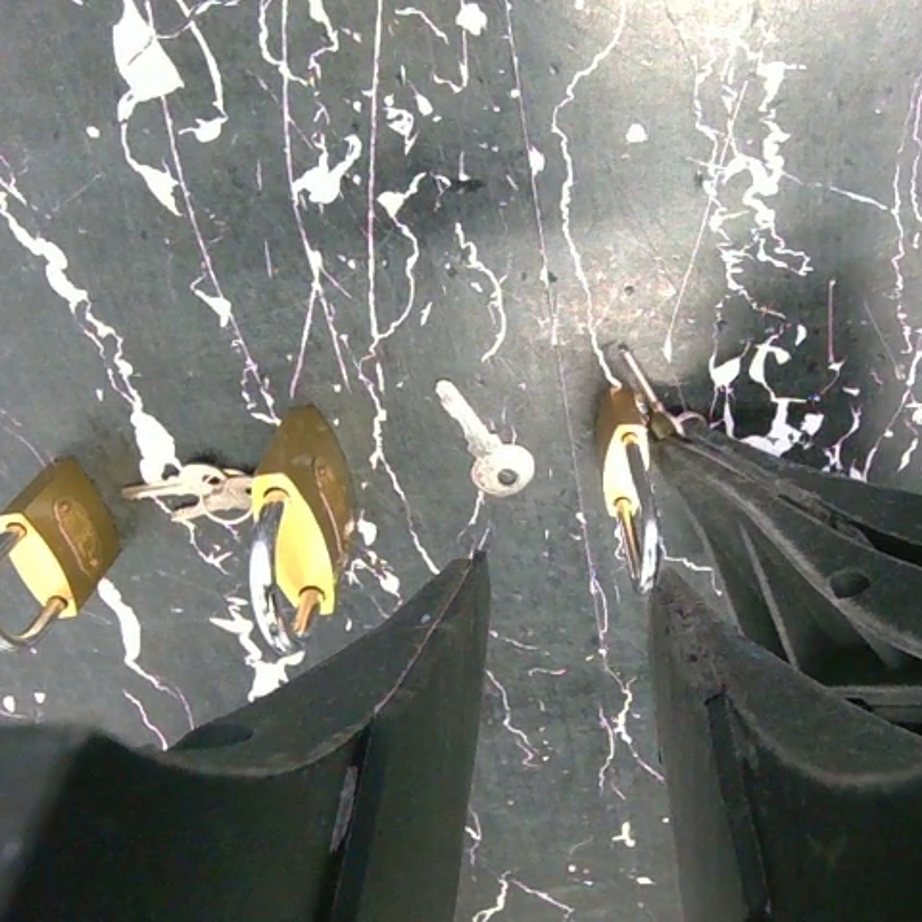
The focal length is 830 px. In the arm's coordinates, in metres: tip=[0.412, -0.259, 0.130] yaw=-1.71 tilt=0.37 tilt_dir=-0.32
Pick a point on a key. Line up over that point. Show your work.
Key: pixel (504, 461)
Spot straight below the gripper: (542, 349)
Gap right in the picture: about -0.013 m
Gap up in the picture: about -0.036 m
Picture right, in the arm's axes = (cos(yaw), sin(yaw)) = (cos(-1.71), sin(-1.71)) = (-0.139, -0.990)
Picture up, in the arm's axes = (-sin(yaw), cos(yaw)) = (0.990, -0.139)
Move = gap right * picture right + gap up * picture up = -0.013 * (-0.139, -0.990) + (-0.036) * (0.990, -0.139) = (-0.034, 0.018) m
Target = tip + move = (0.412, -0.259) + (-0.034, 0.018) = (0.378, -0.241) m
Distance to move = sqrt((-0.034)^2 + 0.018^2) = 0.038 m
Lined up to begin with (within 0.02 m)? 0.038 >= 0.02, so no
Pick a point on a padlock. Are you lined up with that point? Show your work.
Padlock: pixel (56, 529)
Spot straight below the gripper: (542, 349)
Gap right in the picture: about -0.141 m
Gap up in the picture: about -0.042 m
Picture right, in the arm's axes = (cos(yaw), sin(yaw)) = (cos(-1.71), sin(-1.71)) = (-0.139, -0.990)
Picture up, in the arm's axes = (-sin(yaw), cos(yaw)) = (0.990, -0.139)
Move = gap right * picture right + gap up * picture up = -0.141 * (-0.139, -0.990) + (-0.042) * (0.990, -0.139) = (-0.022, 0.145) m
Target = tip + move = (0.412, -0.259) + (-0.022, 0.145) = (0.390, -0.114) m
Distance to move = sqrt((-0.022)^2 + 0.145^2) = 0.147 m
Lined up (within 0.02 m)? 0.147 >= 0.02, so no
